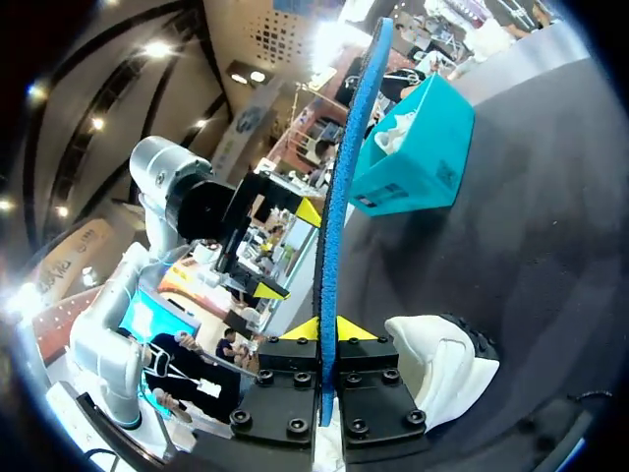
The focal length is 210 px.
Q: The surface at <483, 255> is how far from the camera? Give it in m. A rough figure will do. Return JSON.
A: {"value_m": 0.21}
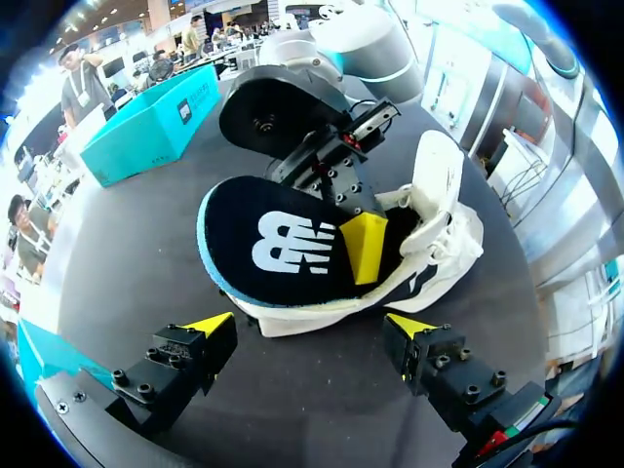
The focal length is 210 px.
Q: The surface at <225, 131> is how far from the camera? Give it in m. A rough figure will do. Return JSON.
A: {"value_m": 0.12}
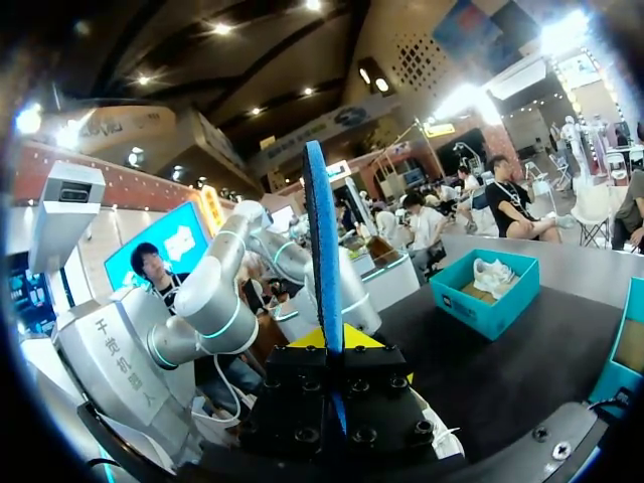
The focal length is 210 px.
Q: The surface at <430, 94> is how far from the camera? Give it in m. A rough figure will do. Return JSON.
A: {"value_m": 4.39}
